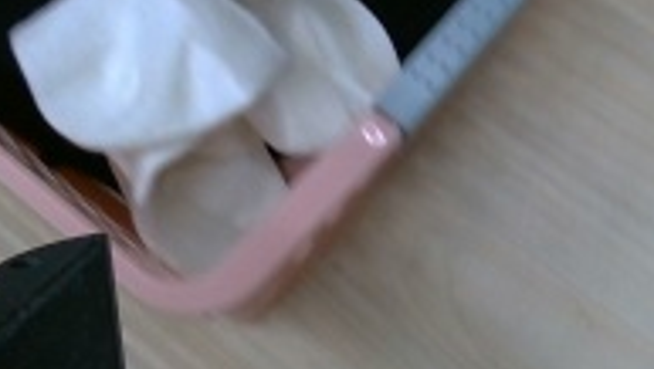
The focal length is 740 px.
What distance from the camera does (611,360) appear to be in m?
0.224

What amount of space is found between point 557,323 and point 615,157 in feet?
0.205

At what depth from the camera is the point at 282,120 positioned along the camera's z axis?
0.239 meters

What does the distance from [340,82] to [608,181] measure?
0.318 feet

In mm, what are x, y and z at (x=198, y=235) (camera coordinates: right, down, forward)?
(-38, 15, 226)

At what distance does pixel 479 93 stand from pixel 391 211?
54 millimetres

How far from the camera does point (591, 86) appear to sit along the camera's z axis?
0.258 metres

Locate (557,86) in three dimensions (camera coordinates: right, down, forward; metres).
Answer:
(0.083, -0.035, 0.259)

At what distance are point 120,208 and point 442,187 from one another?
10.6cm

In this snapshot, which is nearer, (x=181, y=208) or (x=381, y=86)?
(x=181, y=208)

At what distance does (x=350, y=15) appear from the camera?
245mm

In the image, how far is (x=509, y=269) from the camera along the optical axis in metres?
0.238

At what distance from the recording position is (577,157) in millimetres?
249

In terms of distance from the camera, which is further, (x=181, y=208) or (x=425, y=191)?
(x=425, y=191)

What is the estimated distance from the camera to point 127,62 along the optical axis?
0.693 ft

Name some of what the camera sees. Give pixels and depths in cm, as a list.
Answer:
- white cloth [191,49]: 21.0 cm

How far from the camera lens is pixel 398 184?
251 mm

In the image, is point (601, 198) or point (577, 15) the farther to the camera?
point (577, 15)
